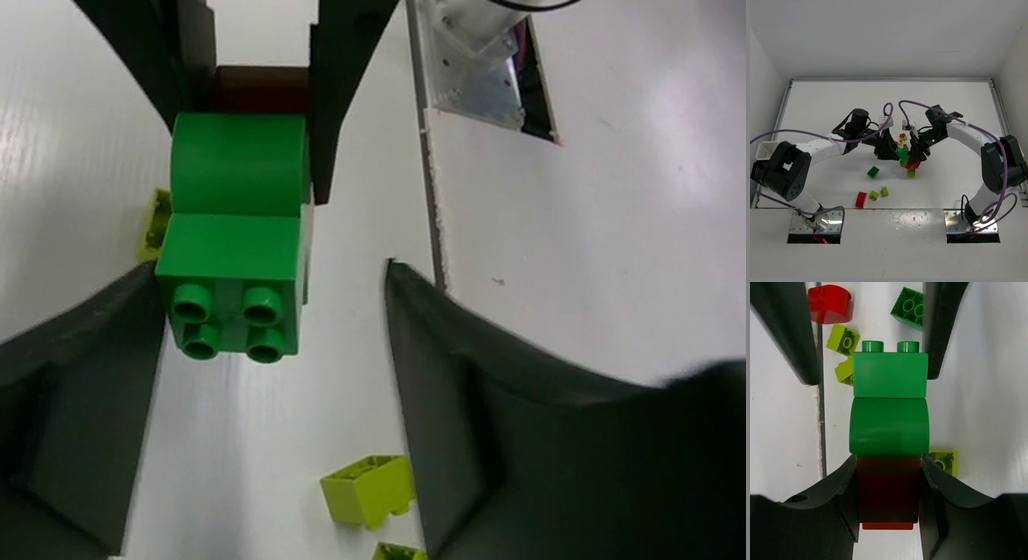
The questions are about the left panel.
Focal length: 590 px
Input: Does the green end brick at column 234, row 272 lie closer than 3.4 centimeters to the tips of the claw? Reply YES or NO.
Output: YES
